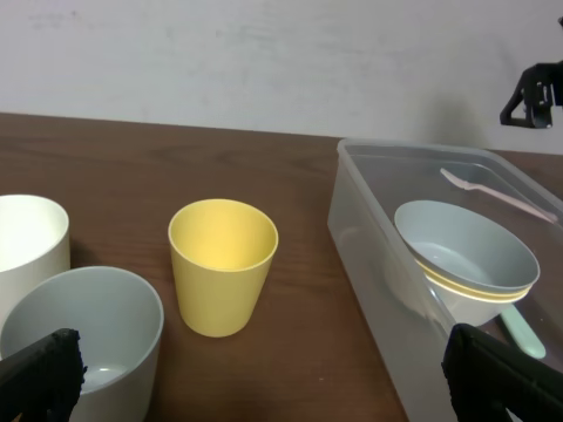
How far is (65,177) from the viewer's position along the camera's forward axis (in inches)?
16.63

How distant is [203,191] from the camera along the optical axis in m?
0.449

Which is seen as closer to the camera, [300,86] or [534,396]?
[534,396]

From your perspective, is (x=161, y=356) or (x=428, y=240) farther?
(x=428, y=240)

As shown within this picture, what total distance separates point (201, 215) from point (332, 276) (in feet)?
0.493

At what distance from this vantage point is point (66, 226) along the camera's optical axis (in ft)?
0.780

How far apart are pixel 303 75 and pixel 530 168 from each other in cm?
41.5

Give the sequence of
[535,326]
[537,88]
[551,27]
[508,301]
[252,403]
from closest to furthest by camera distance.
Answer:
[252,403] < [508,301] < [535,326] < [537,88] < [551,27]

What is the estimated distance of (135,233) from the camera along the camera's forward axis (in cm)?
36.8

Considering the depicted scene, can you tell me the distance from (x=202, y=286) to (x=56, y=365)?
6.24 inches

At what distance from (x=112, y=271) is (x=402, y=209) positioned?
0.865 feet

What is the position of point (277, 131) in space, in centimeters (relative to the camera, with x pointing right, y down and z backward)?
(-0.8, -12.8, -61.7)

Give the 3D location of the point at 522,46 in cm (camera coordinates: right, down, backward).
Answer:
(36.4, -25.0, -59.8)

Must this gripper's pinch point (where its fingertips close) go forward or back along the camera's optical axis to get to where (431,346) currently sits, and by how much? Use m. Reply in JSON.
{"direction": "forward", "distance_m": 0.128}

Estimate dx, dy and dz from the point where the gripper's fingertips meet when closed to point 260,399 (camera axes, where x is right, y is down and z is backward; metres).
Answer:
(-0.007, 0.093, -0.161)

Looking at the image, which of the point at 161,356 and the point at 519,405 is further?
the point at 161,356

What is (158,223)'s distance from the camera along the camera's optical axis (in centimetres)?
38.6

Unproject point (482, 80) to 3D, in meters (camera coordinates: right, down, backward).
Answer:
(0.315, -0.206, -0.619)

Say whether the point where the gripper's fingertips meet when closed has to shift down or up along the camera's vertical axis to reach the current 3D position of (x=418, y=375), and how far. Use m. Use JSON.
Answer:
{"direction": "down", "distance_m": 0.070}

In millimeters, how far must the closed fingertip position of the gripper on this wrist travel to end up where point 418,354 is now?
182

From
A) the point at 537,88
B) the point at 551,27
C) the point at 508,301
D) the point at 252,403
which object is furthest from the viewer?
the point at 551,27

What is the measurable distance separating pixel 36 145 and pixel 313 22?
1.331ft

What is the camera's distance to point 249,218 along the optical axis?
0.286m

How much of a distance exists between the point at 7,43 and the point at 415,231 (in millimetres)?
564

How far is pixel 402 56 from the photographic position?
0.578 meters

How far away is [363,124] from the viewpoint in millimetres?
633

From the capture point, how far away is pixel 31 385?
0.076 metres
